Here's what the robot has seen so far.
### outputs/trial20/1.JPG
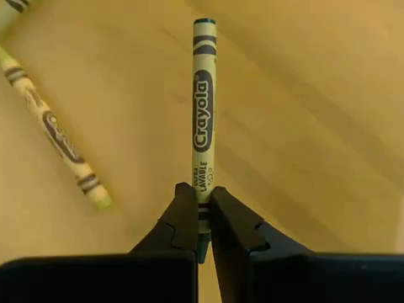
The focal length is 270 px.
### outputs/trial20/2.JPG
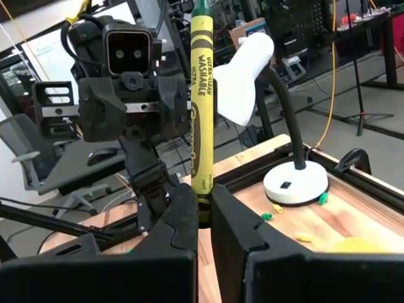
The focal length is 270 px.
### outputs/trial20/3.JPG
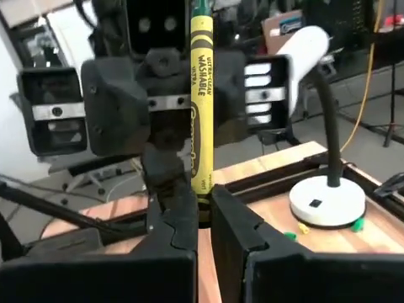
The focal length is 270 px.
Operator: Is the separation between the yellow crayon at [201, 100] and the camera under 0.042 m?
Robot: No
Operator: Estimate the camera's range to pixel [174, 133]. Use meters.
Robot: Around 0.207 m
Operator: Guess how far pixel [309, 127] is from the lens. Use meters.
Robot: Around 2.793 m
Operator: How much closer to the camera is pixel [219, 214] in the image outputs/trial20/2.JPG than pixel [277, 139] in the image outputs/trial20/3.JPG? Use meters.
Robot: 2.567 m
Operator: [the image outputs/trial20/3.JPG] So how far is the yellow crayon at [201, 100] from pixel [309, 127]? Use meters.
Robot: Around 2.904 m
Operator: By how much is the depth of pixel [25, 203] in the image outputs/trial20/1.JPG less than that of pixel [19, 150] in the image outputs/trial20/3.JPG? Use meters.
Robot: 2.907 m
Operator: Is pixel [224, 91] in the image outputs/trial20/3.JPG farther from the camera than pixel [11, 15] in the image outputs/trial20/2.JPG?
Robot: No
